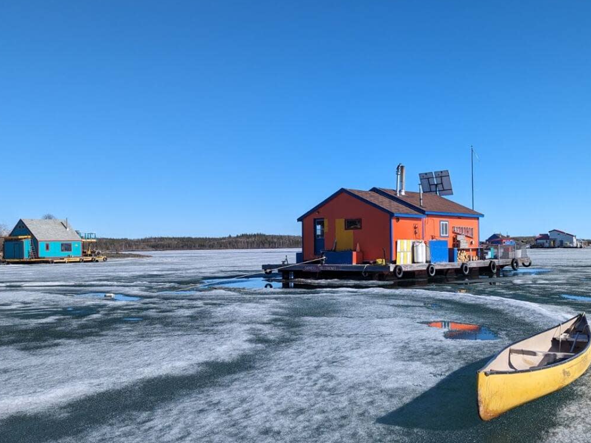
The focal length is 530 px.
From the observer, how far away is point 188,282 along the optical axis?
28.4m

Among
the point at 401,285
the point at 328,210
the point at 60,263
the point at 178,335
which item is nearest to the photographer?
the point at 178,335

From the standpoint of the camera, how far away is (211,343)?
1090 cm

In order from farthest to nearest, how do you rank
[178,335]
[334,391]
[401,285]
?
[401,285]
[178,335]
[334,391]

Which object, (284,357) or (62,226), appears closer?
(284,357)

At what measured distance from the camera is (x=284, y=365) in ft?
29.4

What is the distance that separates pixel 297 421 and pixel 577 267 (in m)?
37.4

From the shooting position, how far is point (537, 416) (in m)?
6.40

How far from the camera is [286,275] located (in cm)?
3150

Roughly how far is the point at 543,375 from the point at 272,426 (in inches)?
140

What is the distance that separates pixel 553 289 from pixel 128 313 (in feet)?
54.1

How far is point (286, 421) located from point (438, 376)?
9.60 ft

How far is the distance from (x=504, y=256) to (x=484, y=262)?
3.75 metres

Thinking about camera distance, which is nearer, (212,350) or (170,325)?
(212,350)

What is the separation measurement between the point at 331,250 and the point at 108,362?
67.5 feet

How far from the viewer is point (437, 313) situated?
14.8 meters

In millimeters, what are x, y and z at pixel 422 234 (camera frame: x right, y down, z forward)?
(7217, 744, 30206)

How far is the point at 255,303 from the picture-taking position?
17.8m

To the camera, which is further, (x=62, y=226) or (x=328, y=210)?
(x=62, y=226)

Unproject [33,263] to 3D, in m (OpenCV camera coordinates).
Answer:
(-28.47, 4.62, 58.20)

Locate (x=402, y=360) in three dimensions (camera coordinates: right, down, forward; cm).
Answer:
(184, 238, 909)

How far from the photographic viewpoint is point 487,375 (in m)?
6.01

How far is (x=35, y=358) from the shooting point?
9.71m
